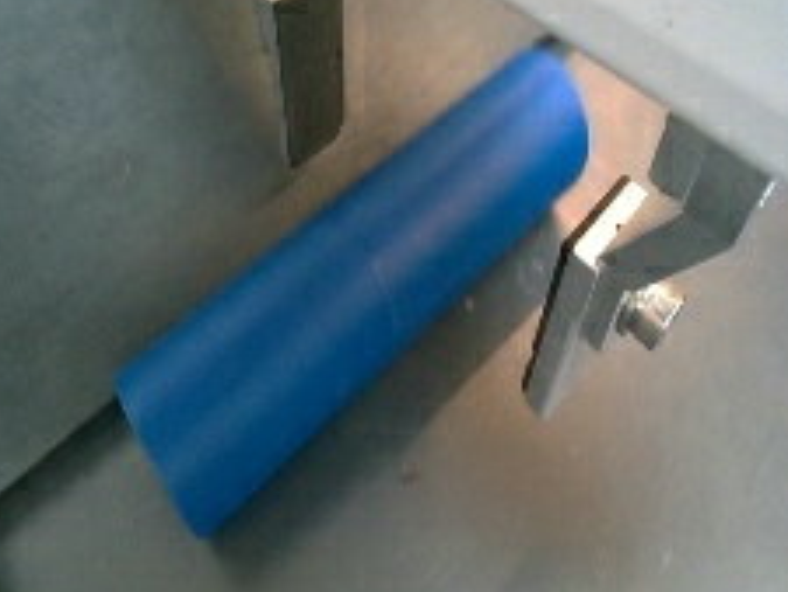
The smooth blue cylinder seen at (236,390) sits 13.2 centimeters from the camera.
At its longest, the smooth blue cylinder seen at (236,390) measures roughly 14.7 centimeters.
